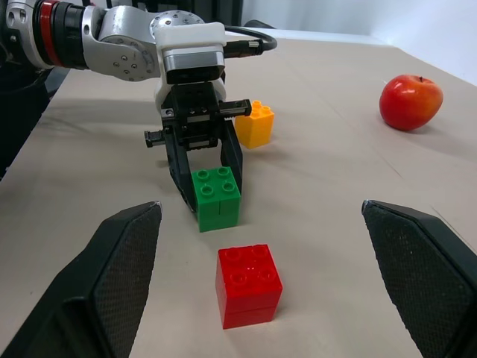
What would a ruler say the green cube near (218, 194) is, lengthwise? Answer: approx. 4.9 cm
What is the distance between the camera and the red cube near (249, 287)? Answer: approx. 16.6 cm
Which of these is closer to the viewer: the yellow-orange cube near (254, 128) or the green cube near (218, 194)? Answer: the green cube
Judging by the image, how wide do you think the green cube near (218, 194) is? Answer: approx. 3.3 cm
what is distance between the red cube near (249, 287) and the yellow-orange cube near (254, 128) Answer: approx. 19.4 cm
